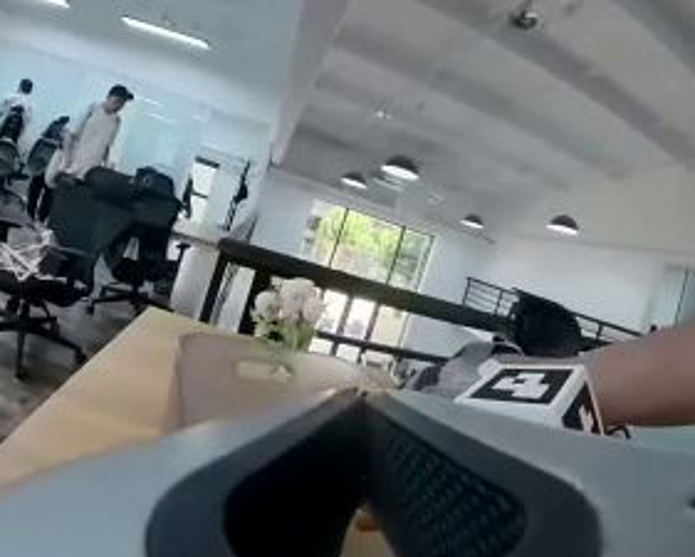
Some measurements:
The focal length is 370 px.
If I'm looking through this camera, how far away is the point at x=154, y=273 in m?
2.57
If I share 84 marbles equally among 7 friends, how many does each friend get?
Each friend gets 12 marbles.
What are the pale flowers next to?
The pale flowers are next to the dark railing, just behind the beige object with a cut-out handle.
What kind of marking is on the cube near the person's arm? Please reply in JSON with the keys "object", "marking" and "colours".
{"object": "cube", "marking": "blocky square marker pattern", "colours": ["black", "white"]}
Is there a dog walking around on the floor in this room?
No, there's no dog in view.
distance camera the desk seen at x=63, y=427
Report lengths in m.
0.48
